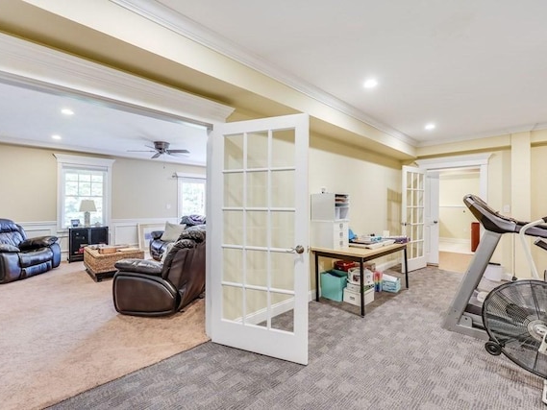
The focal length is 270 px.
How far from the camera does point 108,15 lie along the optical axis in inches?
64.0

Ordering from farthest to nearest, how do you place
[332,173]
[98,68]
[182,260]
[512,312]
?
1. [332,173]
2. [182,260]
3. [512,312]
4. [98,68]

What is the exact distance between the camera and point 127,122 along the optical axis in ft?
14.2

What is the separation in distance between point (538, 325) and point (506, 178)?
3763 mm

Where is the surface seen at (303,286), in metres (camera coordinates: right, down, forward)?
(0.24, 0.65, 2.15)

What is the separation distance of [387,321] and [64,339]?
3258 mm

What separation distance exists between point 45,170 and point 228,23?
6.10m

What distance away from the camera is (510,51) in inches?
90.1

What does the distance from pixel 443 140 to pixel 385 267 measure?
268 centimetres

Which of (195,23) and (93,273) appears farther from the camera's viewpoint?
(93,273)

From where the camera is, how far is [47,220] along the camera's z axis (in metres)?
5.92

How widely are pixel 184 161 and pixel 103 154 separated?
2.03 m

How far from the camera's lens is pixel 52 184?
5961mm

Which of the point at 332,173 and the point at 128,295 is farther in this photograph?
the point at 332,173

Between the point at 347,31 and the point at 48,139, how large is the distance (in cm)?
624

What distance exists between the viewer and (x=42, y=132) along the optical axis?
4946 millimetres

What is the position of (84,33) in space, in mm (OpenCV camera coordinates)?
(-1138, -1033, 1612)

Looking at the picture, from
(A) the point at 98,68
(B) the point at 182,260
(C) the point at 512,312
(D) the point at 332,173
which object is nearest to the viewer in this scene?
(A) the point at 98,68

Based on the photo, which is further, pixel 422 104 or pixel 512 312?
pixel 422 104

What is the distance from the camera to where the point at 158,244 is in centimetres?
577

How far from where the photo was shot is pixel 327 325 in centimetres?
284

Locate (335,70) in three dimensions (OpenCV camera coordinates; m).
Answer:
(0.59, -1.30, 2.62)

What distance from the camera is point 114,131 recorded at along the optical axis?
190 inches
